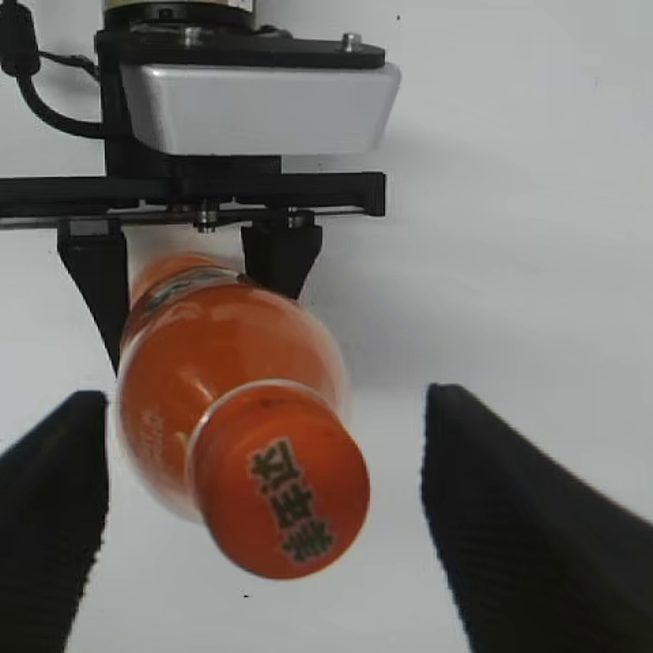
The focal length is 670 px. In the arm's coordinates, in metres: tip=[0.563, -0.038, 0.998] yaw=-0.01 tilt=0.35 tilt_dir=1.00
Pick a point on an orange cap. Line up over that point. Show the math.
Orange cap: pixel (282, 494)
Going straight down, the gripper lands at: (271, 441)
Error right in the picture ≈ -0.001 m
Error up in the picture ≈ -0.005 m
Picture right, in the arm's axes = (cos(yaw), sin(yaw)) = (cos(-0.01), sin(-0.01)) = (1.000, -0.010)
Picture up, in the arm's axes = (-sin(yaw), cos(yaw)) = (0.010, 1.000)
Move = error right × picture right + error up × picture up = -0.001 × (1.000, -0.010) + (-0.005) × (0.010, 1.000) = (-0.001, -0.005) m
Goal = tip + move = (0.563, -0.038) + (-0.001, -0.005) = (0.562, -0.043) m
Length of the move = √((-0.001)² + (-0.005)²) = 0.005 m
Lined up before the move (within 0.02 m)? 0.005 < 0.02, so yes
